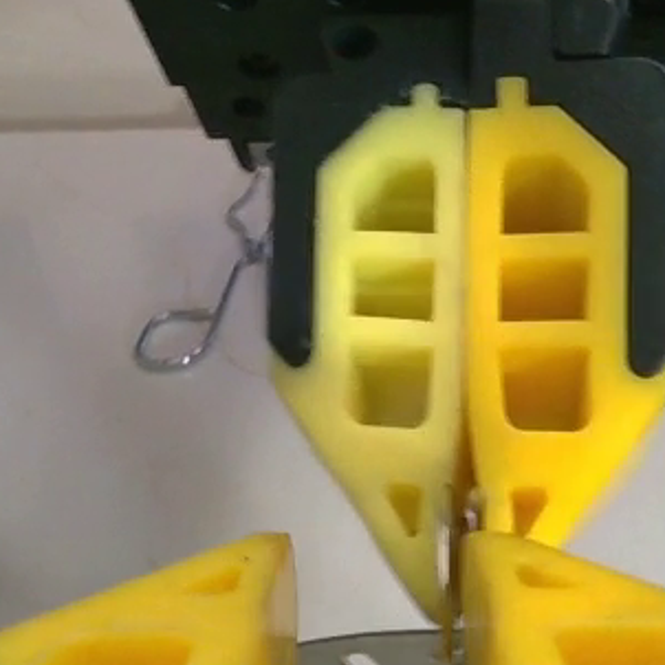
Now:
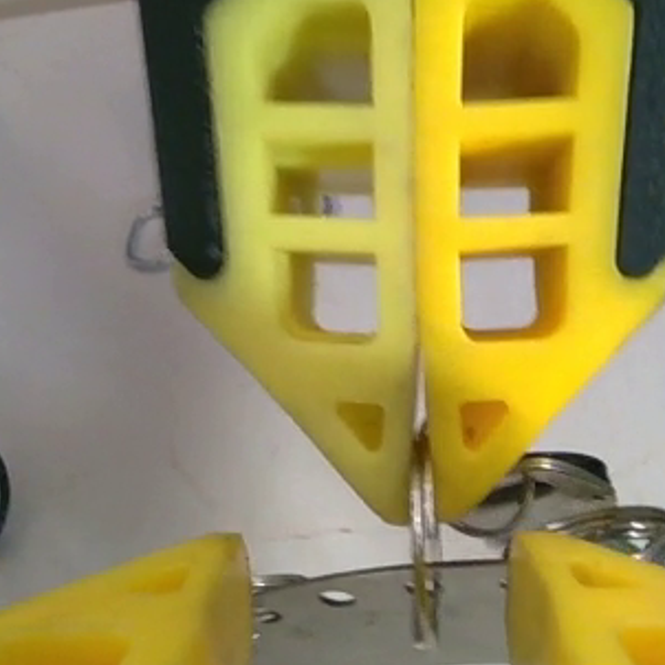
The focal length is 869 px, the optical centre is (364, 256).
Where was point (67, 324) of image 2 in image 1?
[62, 411]
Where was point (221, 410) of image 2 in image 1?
[206, 514]
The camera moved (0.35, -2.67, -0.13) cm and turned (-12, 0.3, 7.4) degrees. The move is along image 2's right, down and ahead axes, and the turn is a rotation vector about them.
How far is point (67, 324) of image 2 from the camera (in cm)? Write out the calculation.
Match in image 1: (62, 411)
Lens distortion: small
Without the rotation = (62, 411) rotated by (12, -0.3, -7.4) degrees = (73, 265)
Disparity in y = 265 − 324 = -59 px
Pixels from centre = 265 − 256 = 9 px
Depth = (focal length × move down − pixels from centre × move ahead) / disparity = (869 × (-2.67) − 9 × (-0.13)) / (-59) = (-2320.23 − (-1.17)) / (-59) = -2319.06 / (-59) = 39.3 cm
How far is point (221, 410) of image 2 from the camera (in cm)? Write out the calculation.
Match in image 1: (206, 514)
Lens distortion: small
Without the rotation = (206, 514) rotated by (12, -0.3, -7.4) degrees = (230, 343)
Disparity in y = 343 − 410 = -67 px
Pixels from centre = 343 − 256 = 87 px
Depth = (focal length × move down − pixels from centre × move ahead) / disparity = (869 × (-2.67) − 87 × (-0.13)) / (-67) = (-2320.23 − (-11.31)) / (-67) = -2308.92 / (-67) = 34.5 cm
